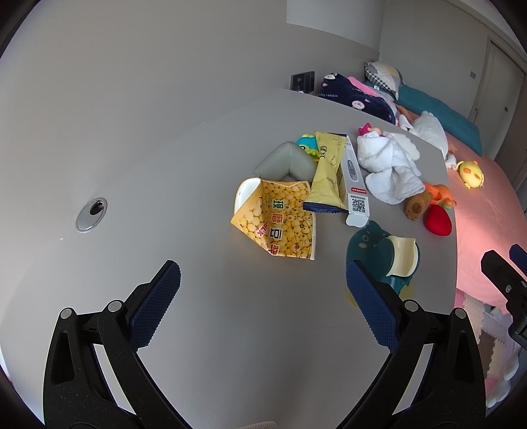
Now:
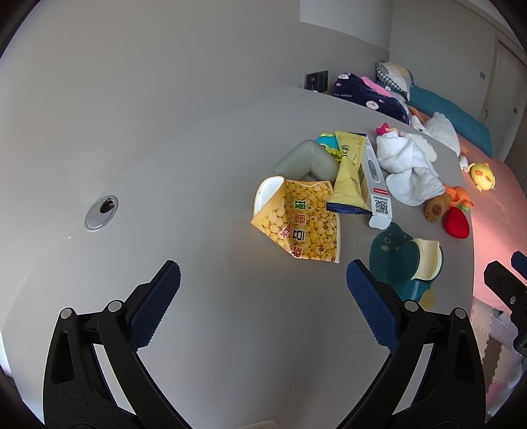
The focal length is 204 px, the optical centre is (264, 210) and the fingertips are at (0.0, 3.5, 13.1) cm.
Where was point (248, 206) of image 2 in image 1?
[230, 207]
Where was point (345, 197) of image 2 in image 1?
[321, 197]
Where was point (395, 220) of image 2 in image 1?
[373, 218]
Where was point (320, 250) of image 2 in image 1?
[296, 248]
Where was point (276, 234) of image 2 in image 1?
[254, 232]
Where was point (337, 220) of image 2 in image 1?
[313, 219]
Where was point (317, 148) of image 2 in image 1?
[295, 150]
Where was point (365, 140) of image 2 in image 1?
[346, 141]
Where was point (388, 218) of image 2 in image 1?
[365, 217]
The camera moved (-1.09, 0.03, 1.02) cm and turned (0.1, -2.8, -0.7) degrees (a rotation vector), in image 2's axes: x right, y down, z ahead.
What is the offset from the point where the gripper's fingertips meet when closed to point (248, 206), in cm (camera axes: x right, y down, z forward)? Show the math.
Same point in image 1: (230, 207)
Lens distortion: small
With the camera's turn undone = (230, 207) rotated by (-0.1, 2.8, 0.7) degrees = (240, 207)
Shift in x = 240 − 248 = -8 px, too small to triangulate
Depth ≈ 22.1 cm
Right of the camera = (x − centre x) × depth / focal length = (248 − 264) × 22.1 / 204 = -1.7 cm
Down from the camera = (y − centre y) × depth / focal length = (206 − 210) × 22.1 / 204 = -0.4 cm
From the fingertips = (right, down, depth) − fingertips = (-1.7, -0.4, 22.1) − (0.0, 3.5, 13.1) = (-1.7, -3.9, 9.0) cm
Between the fingers? no
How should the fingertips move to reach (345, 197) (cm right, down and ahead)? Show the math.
Same point in image 1: (321, 197)
Lens distortion: too large to triangulate
Depth ≈ 18.2 cm
Right of the camera ≈ 7.7 cm
Down from the camera ≈ -1.2 cm
From the fingertips = (right, down, depth) − fingertips = (7.7, -1.2, 18.2) − (0.0, 3.5, 13.1) = (7.7, -4.7, 5.1) cm
Between the fingers? no
